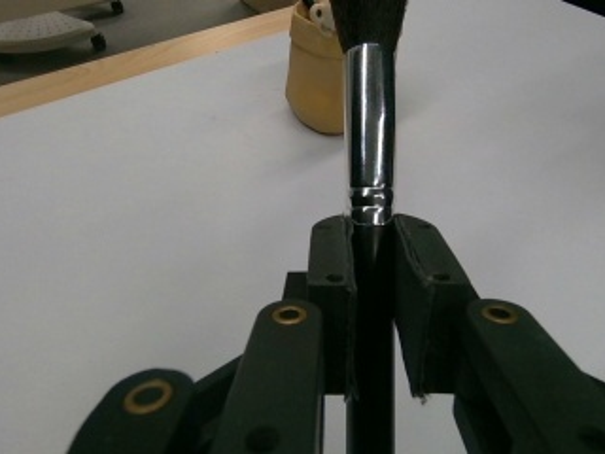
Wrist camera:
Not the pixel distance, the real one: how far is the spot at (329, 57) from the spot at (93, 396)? 23 cm
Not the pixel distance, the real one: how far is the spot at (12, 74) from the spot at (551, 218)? 194 cm
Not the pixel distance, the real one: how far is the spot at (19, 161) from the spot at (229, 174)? 15 cm
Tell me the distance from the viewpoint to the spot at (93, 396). 19 cm
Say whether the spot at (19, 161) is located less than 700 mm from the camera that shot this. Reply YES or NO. YES
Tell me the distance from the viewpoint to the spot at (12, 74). 162 cm
